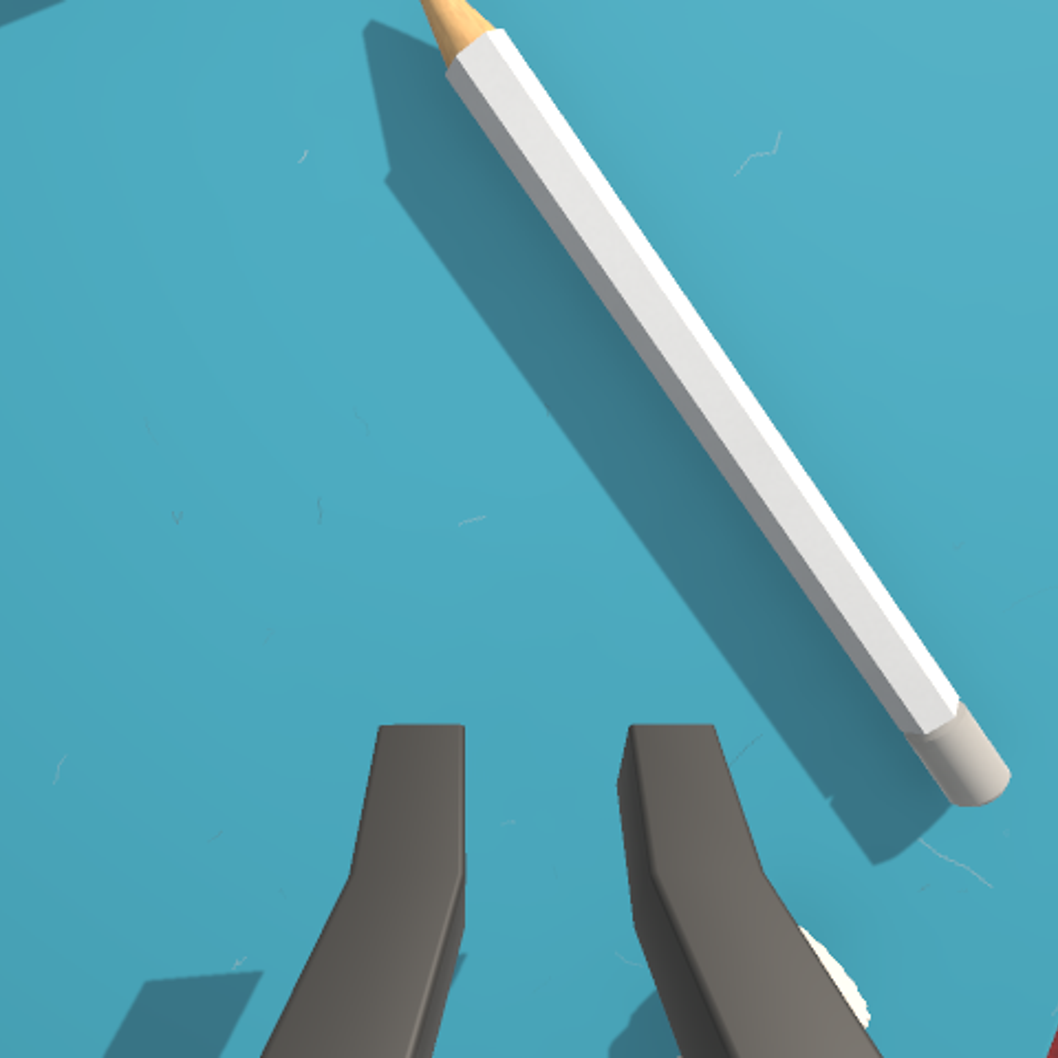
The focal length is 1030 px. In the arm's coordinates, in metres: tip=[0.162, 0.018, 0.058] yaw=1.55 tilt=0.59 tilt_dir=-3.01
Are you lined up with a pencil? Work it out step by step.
Pencil: pixel (713, 400)
Where the gripper would land: (547, 670)
Gap right in the picture ≈ 0.020 m
Gap up in the picture ≈ 0.039 m
Picture right, in the arm's axes = (cos(yaw), sin(yaw)) = (cos(1.55), sin(1.55)) = (0.021, 1.000)
Picture up, in the arm's axes = (-sin(yaw), cos(yaw)) = (-1.000, 0.021)
Move = gap right × picture right + gap up × picture up = 0.020 × (0.021, 1.000) + 0.039 × (-1.000, 0.021) = (-0.039, 0.021) m
New position = tip + move = (0.162, 0.018) + (-0.039, 0.021) = (0.123, 0.039) m
Length of the move = √((-0.039)² + 0.021²) = 0.044 m
Lined up (within 0.02 m)? 0.044 ≥ 0.02, so no
